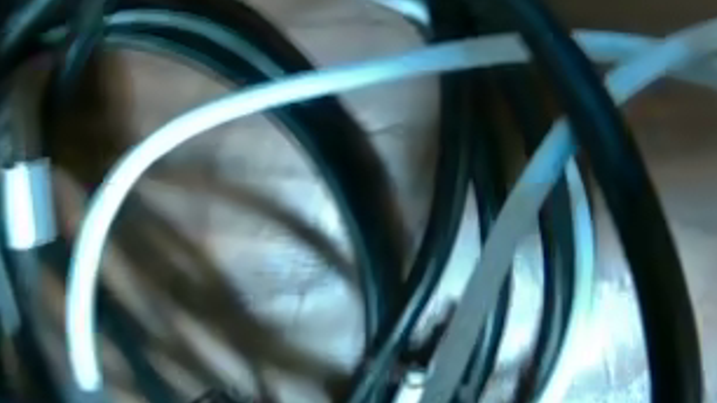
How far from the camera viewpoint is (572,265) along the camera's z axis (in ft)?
0.384

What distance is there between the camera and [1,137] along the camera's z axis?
0.118 meters

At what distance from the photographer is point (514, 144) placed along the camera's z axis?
4.64 inches

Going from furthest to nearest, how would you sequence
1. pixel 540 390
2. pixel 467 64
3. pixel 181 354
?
pixel 181 354, pixel 540 390, pixel 467 64

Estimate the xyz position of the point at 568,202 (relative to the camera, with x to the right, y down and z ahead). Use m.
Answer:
(0.031, 0.000, 0.114)

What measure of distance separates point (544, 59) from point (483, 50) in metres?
0.014

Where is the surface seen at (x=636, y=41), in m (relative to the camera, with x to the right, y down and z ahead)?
(0.039, -0.022, 0.107)

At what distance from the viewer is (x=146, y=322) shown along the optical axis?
151 millimetres

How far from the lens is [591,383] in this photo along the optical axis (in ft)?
0.422

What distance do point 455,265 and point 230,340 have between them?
0.048m

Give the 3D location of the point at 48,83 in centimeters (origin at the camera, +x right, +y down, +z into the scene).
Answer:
(-5.3, -2.0, 12.8)

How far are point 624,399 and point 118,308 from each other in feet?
0.316

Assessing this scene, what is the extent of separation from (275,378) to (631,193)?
0.081 meters

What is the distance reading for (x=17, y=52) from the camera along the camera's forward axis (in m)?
0.118

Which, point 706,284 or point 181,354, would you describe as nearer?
point 706,284

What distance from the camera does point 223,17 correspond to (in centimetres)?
12.4

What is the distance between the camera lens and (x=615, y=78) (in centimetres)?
10.5

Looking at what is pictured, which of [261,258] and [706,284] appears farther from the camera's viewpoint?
[261,258]

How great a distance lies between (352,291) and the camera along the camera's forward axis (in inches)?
5.35

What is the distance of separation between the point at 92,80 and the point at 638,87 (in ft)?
0.304

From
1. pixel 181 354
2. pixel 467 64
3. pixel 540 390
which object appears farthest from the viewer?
pixel 181 354

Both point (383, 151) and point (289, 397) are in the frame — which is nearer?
point (383, 151)

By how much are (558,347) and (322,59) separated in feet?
0.196
